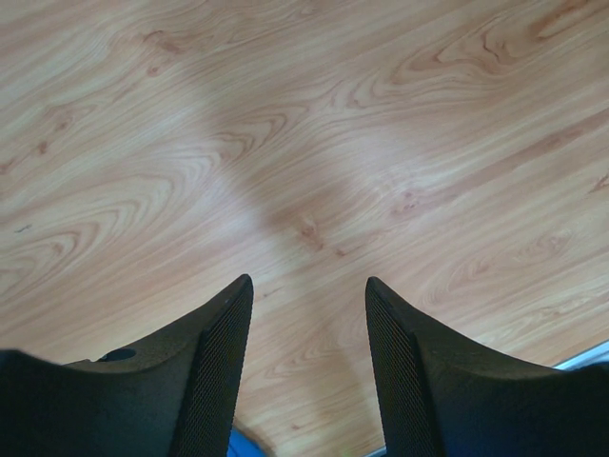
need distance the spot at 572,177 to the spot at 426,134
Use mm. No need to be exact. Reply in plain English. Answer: Just about 156 mm.
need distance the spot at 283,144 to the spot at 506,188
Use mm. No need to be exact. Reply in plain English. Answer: Just about 207 mm.
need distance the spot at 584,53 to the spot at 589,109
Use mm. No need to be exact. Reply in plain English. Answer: Just about 48 mm.
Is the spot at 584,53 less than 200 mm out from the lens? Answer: No
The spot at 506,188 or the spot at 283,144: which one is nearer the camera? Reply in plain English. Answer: the spot at 283,144
